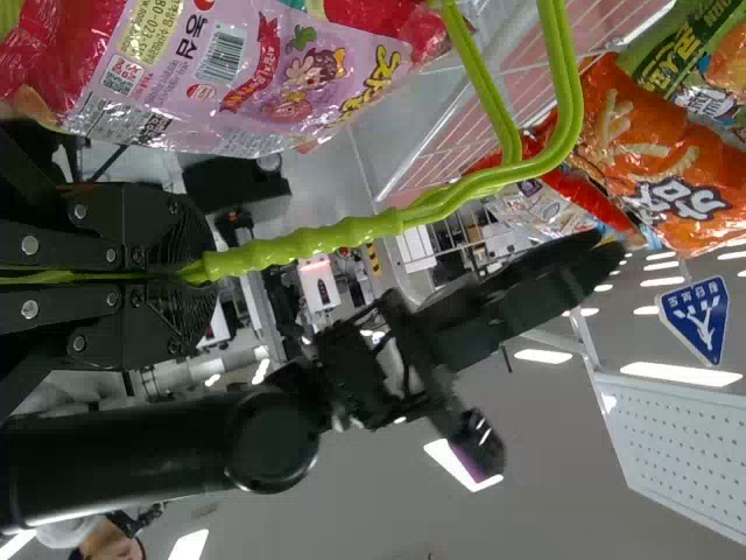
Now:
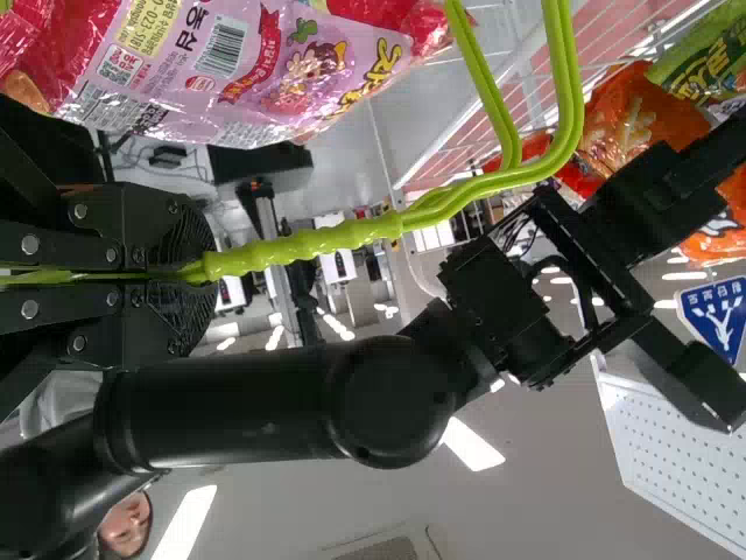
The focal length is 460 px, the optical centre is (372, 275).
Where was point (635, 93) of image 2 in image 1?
[610, 85]
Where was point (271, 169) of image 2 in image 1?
[250, 198]
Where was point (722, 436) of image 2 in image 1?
[723, 426]
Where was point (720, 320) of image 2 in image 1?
[701, 320]
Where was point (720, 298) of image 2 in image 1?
[699, 298]
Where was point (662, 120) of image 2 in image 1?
[638, 109]
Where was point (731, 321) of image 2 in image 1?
[711, 321]
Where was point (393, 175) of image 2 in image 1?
[374, 189]
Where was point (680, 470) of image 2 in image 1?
[684, 466]
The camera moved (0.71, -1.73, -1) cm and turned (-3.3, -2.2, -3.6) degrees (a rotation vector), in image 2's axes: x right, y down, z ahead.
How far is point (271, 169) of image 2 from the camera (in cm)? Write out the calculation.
Match in image 1: (250, 198)
Lens distortion: small
Without the rotation = (250, 198) rotated by (3.3, 2.2, 3.6) degrees = (273, 164)
Shift in y = 164 − 169 = -5 px, too small to triangulate
Depth by eye ≈ 254.2 cm
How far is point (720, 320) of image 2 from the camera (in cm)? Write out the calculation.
Match in image 1: (701, 320)
Lens distortion: small
Without the rotation = (701, 320) rotated by (3.3, 2.2, 3.6) degrees = (724, 316)
Shift in x = 724 − 720 = 4 px, too small to triangulate
Depth by eye ≈ 244.8 cm
